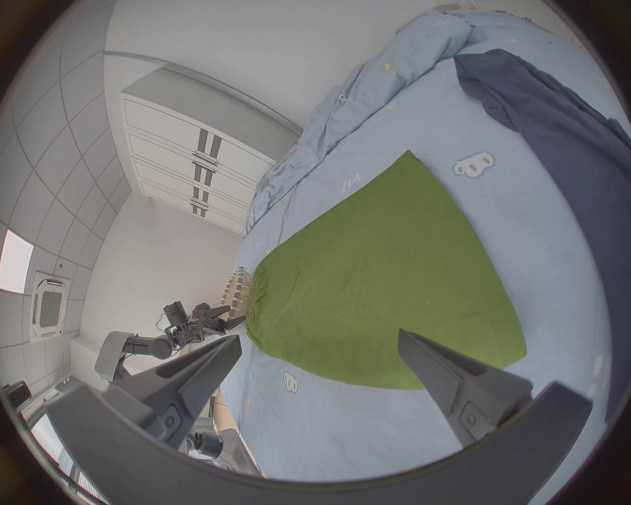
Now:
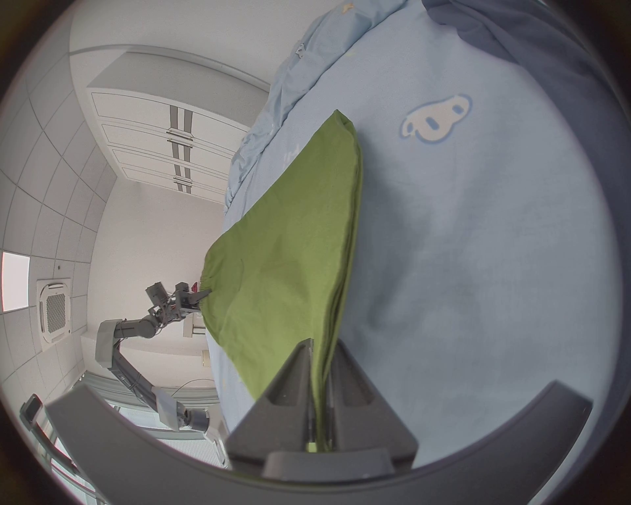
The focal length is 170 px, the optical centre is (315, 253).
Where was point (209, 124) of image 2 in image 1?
[236, 153]
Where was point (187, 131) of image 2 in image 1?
[213, 156]
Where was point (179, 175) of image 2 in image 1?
[197, 198]
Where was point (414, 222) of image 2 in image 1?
[472, 219]
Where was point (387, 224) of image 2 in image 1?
[457, 222]
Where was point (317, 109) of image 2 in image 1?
[370, 149]
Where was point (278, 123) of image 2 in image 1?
[320, 157]
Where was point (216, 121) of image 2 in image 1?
[243, 151]
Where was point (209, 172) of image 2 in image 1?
[228, 199]
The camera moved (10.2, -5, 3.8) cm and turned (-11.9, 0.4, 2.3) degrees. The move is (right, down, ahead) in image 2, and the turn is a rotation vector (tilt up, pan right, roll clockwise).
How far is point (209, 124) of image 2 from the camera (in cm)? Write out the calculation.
In image 1: (236, 153)
Lens distortion: too large to triangulate
Depth by eye: about 92.2 cm
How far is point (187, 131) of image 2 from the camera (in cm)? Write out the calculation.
In image 1: (213, 156)
Lens distortion: too large to triangulate
Depth by eye: about 95.3 cm
